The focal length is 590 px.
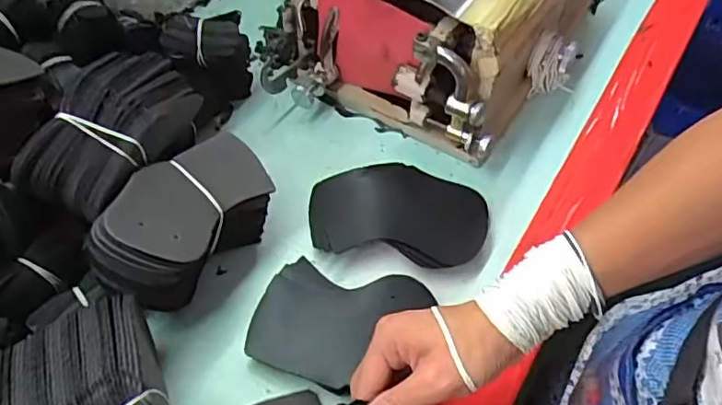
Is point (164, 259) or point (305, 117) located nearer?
point (164, 259)

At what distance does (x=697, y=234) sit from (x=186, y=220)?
343mm

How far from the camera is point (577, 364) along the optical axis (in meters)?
0.545

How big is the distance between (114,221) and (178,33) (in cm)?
25.6

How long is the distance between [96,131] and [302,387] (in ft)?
0.833

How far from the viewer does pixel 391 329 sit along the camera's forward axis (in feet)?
1.259

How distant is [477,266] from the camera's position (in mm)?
518

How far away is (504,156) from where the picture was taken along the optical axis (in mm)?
597

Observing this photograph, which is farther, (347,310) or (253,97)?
(253,97)

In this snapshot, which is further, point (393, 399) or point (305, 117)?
point (305, 117)

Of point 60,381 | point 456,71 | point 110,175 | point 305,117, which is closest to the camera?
point 60,381

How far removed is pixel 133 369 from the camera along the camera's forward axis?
362 mm

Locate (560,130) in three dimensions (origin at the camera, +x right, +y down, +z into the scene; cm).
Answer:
(21.1, -7.7, 62.9)

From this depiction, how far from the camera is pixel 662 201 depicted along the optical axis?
347 millimetres

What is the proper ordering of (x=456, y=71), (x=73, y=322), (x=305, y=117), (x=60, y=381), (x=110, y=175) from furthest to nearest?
1. (x=305, y=117)
2. (x=456, y=71)
3. (x=110, y=175)
4. (x=73, y=322)
5. (x=60, y=381)

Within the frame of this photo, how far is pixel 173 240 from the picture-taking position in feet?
1.403

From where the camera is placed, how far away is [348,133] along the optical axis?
0.635m

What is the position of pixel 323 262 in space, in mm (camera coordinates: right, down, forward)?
(-33, 53, 523)

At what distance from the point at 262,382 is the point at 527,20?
1.304 feet

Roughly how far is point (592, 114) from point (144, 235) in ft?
1.558

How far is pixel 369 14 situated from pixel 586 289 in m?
0.344

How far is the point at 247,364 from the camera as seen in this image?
1.529ft

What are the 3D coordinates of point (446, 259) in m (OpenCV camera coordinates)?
(0.074, 0.049, 0.516)
